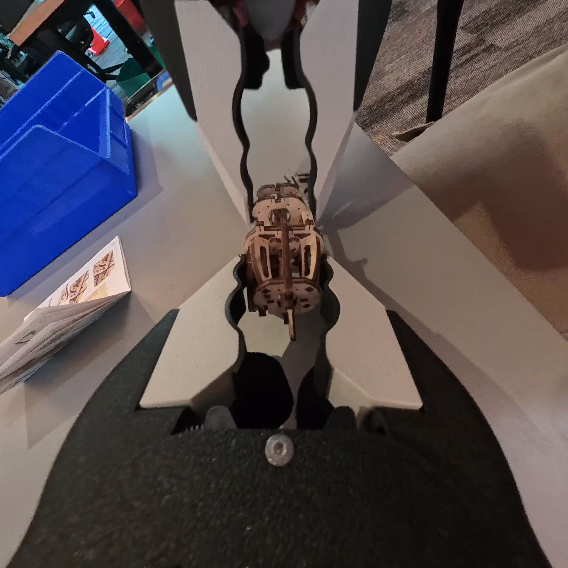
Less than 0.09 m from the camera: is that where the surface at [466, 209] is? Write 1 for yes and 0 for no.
0

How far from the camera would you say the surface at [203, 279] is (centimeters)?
20.7 cm

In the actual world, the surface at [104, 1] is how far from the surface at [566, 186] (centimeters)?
166.2 cm

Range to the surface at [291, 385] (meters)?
0.146 m

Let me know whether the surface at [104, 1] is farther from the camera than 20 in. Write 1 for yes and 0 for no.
1

